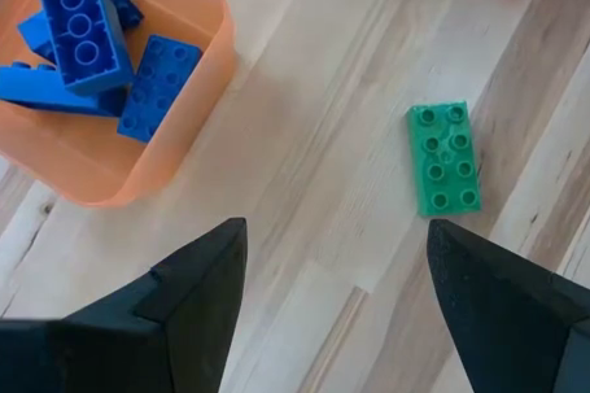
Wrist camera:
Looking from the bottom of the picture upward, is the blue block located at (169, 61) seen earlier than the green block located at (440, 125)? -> No
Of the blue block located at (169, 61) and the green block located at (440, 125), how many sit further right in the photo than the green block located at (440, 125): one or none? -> None
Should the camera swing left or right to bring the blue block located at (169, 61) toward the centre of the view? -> Left
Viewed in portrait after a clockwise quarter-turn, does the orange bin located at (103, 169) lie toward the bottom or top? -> Top
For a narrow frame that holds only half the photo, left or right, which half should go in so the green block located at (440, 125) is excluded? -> Left
